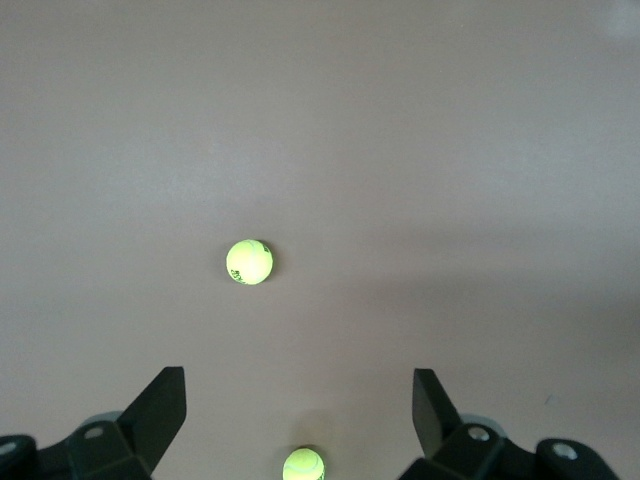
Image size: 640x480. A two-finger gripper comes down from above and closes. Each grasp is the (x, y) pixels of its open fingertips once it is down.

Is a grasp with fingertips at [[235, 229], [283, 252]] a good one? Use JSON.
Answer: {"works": false, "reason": "slips"}

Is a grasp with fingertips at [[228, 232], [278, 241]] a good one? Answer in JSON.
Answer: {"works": false, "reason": "slips"}

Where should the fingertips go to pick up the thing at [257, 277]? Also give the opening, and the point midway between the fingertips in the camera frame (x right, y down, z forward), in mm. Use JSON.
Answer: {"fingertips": [[232, 238], [270, 282]], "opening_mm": 87, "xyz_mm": [-108, 25, 590]}

